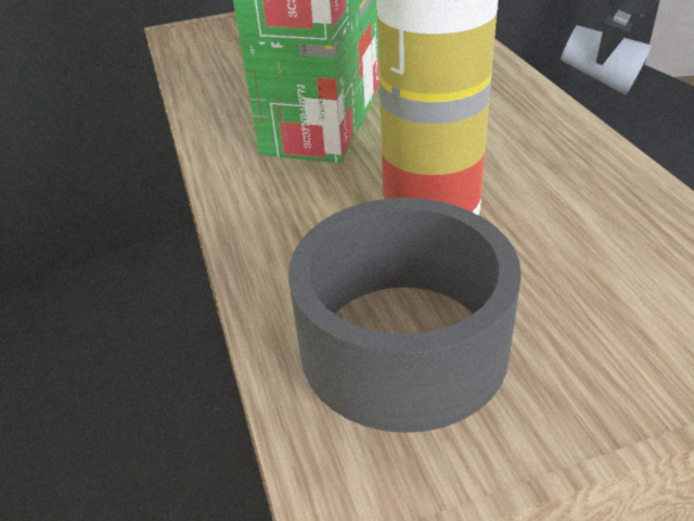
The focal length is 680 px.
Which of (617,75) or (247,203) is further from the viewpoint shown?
(617,75)

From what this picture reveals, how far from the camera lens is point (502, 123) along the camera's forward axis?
44.7cm

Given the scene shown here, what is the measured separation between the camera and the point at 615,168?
399 millimetres

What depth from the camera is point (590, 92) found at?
1.235 meters

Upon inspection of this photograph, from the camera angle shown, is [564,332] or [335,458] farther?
[564,332]

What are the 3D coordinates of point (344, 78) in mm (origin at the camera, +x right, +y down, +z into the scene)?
(-2, -108, 402)

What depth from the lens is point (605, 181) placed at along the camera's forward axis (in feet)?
1.278

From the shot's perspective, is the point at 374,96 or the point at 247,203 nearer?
the point at 247,203

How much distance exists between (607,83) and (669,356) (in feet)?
2.686

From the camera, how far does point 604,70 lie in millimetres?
991

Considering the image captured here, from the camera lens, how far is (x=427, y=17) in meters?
0.280

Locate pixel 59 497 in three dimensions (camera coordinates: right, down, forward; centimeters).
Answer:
(-28.5, 23.5, 67.2)

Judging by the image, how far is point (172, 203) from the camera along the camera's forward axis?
967 mm

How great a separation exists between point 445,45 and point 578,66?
0.815 meters

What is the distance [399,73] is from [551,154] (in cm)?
15.2

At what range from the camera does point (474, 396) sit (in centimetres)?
26.6

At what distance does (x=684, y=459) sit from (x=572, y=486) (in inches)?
1.95
